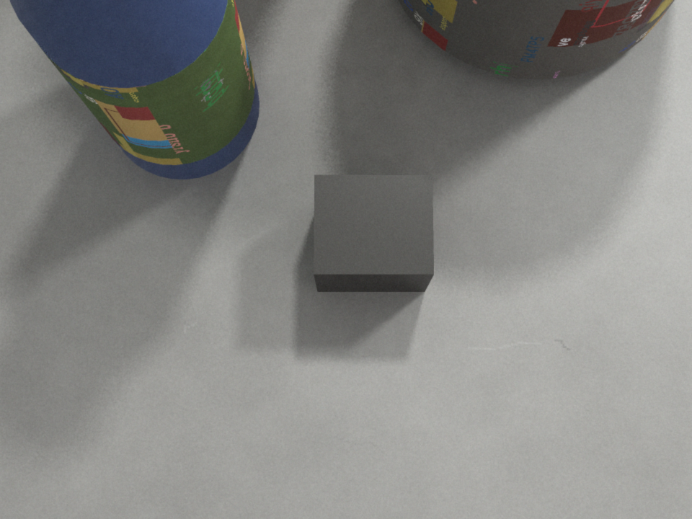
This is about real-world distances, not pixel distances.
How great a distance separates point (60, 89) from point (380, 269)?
0.11 meters

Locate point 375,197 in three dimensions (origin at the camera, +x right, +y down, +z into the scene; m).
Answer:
(0.007, -0.015, 0.238)

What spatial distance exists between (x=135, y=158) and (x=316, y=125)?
0.168 feet

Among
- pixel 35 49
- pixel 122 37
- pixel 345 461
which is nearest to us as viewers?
pixel 122 37

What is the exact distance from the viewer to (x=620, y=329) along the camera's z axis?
0.856ft

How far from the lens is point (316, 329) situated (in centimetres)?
26.1

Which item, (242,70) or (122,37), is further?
(242,70)

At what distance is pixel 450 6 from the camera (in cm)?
24.3

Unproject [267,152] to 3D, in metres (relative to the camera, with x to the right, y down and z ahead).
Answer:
(-0.022, -0.030, 0.270)

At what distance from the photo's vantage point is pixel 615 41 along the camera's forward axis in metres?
0.25

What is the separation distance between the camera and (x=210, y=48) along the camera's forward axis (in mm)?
202

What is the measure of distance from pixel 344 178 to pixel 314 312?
0.139 ft

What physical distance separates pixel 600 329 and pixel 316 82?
105 mm

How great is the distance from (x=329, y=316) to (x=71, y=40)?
10.9cm

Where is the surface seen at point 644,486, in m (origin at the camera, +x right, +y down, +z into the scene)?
(0.079, 0.060, 0.253)

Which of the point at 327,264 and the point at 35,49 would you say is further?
the point at 35,49

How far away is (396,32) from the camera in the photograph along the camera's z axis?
10.90 inches

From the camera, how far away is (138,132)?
228 mm

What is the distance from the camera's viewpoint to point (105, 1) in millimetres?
172

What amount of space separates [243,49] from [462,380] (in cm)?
10.4

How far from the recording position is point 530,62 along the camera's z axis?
25.6 centimetres

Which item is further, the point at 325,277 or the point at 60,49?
the point at 325,277

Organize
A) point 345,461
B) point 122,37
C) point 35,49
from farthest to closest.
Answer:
1. point 35,49
2. point 345,461
3. point 122,37
